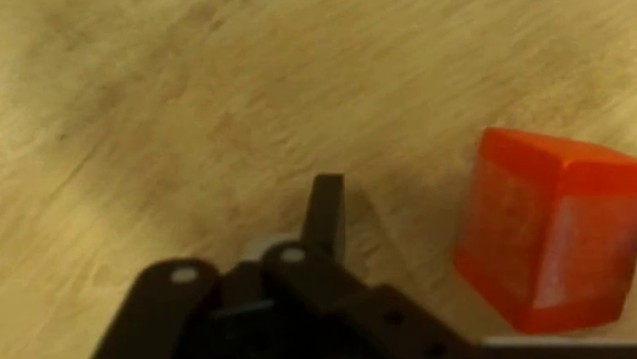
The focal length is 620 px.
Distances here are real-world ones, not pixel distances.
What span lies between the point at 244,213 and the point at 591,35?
0.103 m

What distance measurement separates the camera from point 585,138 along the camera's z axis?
15.7 cm

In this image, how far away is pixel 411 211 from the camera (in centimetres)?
16.6

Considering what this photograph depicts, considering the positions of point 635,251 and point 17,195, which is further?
point 17,195

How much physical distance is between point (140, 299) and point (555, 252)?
85 millimetres

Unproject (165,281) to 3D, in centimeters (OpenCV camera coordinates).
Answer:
(-2.6, 1.7, 11.0)

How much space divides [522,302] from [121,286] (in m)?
0.109

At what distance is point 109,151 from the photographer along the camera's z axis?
0.173m

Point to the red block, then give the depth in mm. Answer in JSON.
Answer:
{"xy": [558, 234], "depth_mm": 131}

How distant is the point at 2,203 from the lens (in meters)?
0.179

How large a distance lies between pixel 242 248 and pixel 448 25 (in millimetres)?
82

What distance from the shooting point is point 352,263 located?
171 mm

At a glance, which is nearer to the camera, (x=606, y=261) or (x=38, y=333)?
(x=606, y=261)

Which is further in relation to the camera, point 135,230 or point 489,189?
point 135,230

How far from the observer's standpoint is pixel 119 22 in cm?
16.6

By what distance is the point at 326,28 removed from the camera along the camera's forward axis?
0.160 meters

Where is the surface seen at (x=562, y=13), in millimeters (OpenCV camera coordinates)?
(63, -43, 152)

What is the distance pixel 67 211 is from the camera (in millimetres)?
177
